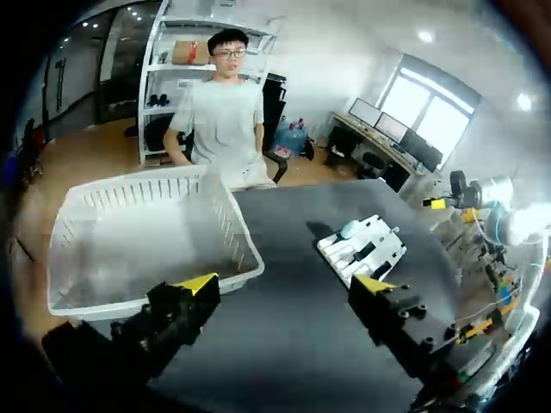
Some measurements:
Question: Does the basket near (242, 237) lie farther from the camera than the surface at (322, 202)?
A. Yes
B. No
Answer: B. No

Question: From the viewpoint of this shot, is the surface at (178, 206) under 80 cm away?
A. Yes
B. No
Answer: A. Yes

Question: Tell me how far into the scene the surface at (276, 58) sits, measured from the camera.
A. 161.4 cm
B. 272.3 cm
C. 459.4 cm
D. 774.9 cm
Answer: A. 161.4 cm

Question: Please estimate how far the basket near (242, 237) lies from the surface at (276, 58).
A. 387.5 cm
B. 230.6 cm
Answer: B. 230.6 cm

